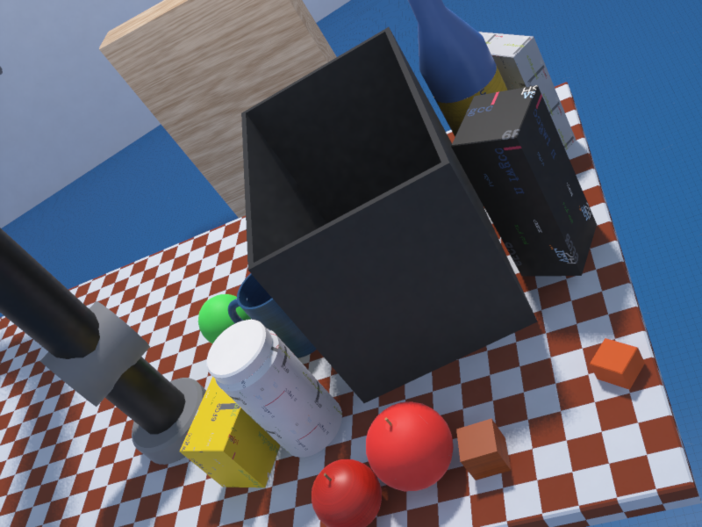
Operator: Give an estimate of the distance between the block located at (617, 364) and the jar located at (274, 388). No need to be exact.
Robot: 312mm
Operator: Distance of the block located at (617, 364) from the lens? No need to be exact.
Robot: 664mm
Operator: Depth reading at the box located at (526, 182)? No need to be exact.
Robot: 709mm
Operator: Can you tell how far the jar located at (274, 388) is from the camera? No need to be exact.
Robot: 731mm
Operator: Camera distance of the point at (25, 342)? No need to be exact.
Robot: 1282mm
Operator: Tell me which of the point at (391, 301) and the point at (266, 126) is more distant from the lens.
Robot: the point at (266, 126)
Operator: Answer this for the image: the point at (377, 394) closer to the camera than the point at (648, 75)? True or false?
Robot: true
